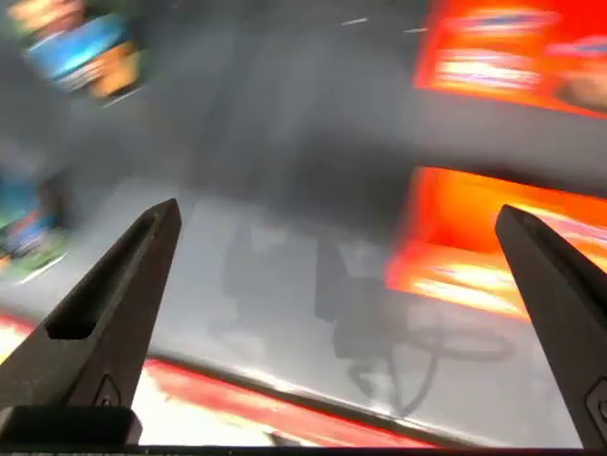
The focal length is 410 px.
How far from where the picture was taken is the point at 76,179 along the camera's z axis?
36.1 centimetres

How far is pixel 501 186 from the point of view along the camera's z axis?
0.220 m

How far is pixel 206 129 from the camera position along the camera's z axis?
0.372 metres

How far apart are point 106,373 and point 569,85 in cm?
38.2

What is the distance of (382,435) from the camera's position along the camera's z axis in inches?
10.35

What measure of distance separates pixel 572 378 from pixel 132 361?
9.5cm

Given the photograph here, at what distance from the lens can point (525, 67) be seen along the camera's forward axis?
1.062 feet

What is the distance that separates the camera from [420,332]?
287 mm

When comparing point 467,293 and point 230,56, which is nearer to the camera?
point 467,293

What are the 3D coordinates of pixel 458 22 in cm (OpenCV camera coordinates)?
(11.4, -15.1, 30.2)

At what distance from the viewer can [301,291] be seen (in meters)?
0.306

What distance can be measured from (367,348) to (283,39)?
295 millimetres

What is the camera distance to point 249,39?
40.4cm

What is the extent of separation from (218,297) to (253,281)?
0.093 feet

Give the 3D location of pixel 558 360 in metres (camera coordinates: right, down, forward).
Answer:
(0.057, 0.030, 0.092)

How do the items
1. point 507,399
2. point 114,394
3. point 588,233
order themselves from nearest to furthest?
point 114,394
point 588,233
point 507,399

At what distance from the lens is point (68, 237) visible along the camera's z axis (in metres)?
0.340

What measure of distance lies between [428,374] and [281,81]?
279mm

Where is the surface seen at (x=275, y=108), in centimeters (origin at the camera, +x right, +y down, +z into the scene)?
(-2.6, -10.8, 37.6)

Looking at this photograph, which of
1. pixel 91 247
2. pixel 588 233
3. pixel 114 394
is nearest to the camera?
pixel 114 394

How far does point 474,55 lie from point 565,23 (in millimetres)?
63

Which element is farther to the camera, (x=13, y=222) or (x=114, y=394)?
(x=13, y=222)

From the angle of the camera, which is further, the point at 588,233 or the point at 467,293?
the point at 467,293
